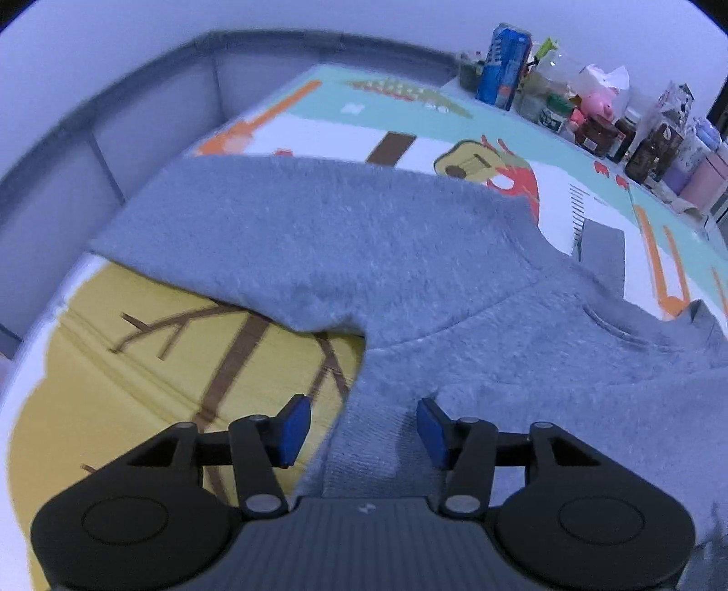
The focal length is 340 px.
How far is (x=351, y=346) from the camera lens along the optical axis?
228 mm

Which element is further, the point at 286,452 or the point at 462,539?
the point at 286,452

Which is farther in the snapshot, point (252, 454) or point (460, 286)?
point (460, 286)

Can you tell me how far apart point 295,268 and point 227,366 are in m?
0.083

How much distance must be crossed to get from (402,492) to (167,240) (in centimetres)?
26.8

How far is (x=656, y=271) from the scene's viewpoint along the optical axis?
0.326m

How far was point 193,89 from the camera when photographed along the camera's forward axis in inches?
47.54

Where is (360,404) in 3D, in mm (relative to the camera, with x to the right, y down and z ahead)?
(-4, 50, 189)

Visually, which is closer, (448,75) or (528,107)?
(528,107)

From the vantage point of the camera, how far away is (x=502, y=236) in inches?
10.98

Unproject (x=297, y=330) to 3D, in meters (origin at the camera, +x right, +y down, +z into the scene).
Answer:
(-0.046, 0.010, 0.222)

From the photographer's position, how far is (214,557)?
0.042m

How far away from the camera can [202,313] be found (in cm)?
23.1

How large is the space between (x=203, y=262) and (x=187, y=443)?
19.5cm

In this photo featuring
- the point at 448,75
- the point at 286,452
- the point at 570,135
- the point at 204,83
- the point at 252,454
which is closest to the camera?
the point at 252,454

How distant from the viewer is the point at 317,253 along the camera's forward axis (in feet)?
0.821

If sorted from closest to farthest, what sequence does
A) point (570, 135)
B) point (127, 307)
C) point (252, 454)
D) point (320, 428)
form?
point (252, 454)
point (320, 428)
point (127, 307)
point (570, 135)

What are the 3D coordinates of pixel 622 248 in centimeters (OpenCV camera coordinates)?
(26.7, -7.0, 27.5)

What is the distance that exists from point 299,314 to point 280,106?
37.1 centimetres

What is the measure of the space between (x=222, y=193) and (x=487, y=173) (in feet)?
0.990

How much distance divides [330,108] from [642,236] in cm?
48.9

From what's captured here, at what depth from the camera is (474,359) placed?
212 mm

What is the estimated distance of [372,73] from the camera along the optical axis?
49.7cm
